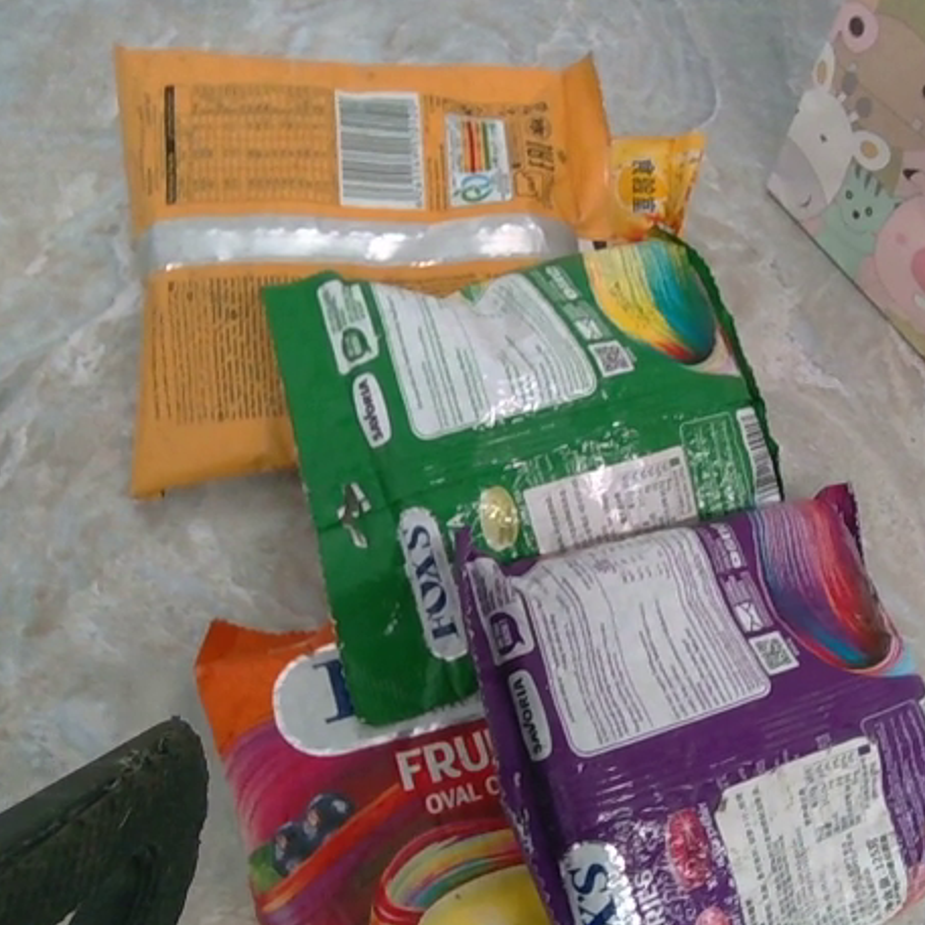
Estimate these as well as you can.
[request] In this frame rotated by 180 degrees, is the green packet near (510, 465) to the right or left of the orange packet near (327, 222)?
[reply] Left.
[request] Suppose the orange packet near (327, 222) is rotated so it points at the purple packet near (713, 729). Does it then point right or left in the camera's view?
[reply] Right.
[request] Turn this photo 90° to the right: does the purple packet near (713, 729) end up below or above the green packet near (510, 465)?
[reply] Below.
